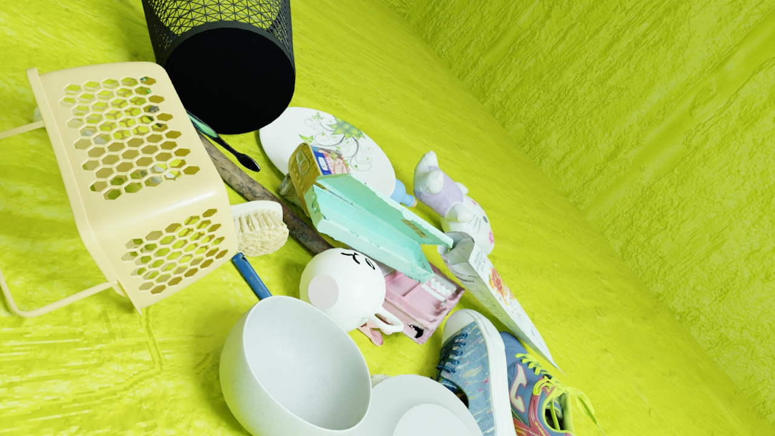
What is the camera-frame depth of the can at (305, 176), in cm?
72.1
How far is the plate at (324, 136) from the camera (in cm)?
87.9
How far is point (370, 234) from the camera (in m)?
0.62
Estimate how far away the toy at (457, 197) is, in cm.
104.6
